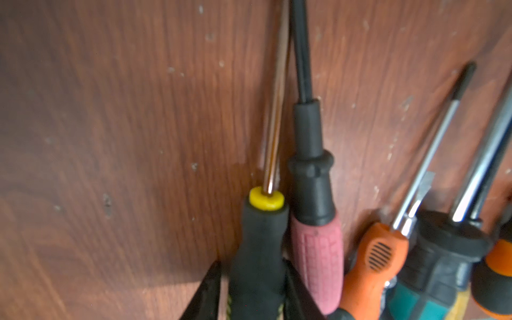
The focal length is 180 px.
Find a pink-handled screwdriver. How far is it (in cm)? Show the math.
Pixel: (318, 249)
Edge pixels: (290, 159), (331, 154)
Size in pixels = √((331 − 290)² + (159 − 154)²) = 41 px
True size ≈ 1.5 cm
Distance = focal length × true size ÷ size in pixels = 180 × 1.5 ÷ 41 = 6.6 cm
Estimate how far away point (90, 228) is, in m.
0.08
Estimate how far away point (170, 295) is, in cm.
9.9
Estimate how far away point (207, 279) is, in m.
0.08
